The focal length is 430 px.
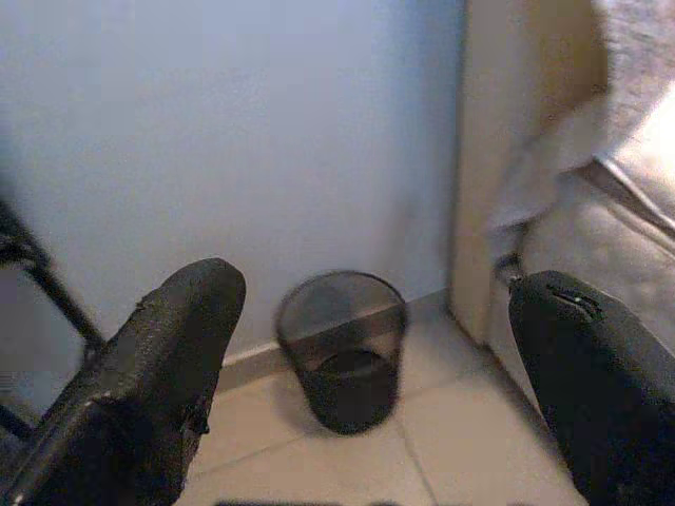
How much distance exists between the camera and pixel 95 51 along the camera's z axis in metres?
0.587

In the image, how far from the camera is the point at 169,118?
0.662 m

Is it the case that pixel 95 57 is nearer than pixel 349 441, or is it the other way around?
pixel 95 57

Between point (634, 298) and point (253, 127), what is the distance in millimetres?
597

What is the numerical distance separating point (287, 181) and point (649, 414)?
0.746 meters

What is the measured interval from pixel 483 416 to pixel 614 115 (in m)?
0.592

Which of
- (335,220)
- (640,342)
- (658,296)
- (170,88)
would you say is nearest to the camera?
(640,342)

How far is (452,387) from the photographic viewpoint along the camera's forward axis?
2.906ft

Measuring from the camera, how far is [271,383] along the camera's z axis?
95.9 centimetres

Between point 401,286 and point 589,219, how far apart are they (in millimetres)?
470

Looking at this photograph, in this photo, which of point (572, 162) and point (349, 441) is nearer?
point (572, 162)

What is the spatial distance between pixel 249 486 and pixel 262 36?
807mm

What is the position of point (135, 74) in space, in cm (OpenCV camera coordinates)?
(-29.6, -25.9, 61.6)

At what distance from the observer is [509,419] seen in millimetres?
832

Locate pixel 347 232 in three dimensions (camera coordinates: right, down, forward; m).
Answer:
(0.014, -0.042, 0.868)

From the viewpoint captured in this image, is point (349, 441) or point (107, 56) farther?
point (349, 441)

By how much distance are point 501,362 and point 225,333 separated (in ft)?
2.938

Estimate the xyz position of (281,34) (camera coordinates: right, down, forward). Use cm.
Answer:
(-9.0, -33.1, 64.6)

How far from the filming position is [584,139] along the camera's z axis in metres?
0.525

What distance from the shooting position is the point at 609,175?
1.726 feet

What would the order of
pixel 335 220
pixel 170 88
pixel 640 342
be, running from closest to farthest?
pixel 640 342, pixel 170 88, pixel 335 220

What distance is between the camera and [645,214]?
1.633 ft

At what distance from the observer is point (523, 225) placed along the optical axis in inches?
27.22
